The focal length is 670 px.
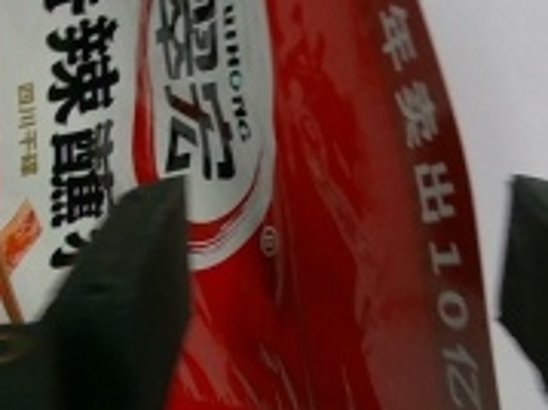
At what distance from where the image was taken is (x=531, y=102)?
0.947 ft

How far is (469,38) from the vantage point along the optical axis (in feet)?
0.942

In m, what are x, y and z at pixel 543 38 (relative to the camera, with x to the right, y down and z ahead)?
(0.122, -0.076, 0.295)

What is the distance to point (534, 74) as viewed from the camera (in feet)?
0.954

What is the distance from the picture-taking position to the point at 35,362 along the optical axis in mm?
67

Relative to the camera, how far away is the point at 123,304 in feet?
0.238

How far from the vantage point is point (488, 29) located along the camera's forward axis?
11.40 inches

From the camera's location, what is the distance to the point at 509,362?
27.0 centimetres

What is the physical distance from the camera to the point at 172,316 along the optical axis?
91 mm

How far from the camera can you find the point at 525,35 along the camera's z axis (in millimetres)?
293
